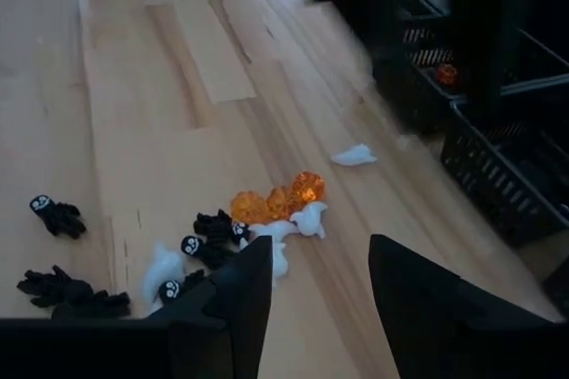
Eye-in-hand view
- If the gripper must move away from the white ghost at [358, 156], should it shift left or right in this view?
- left
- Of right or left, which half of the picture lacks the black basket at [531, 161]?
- left
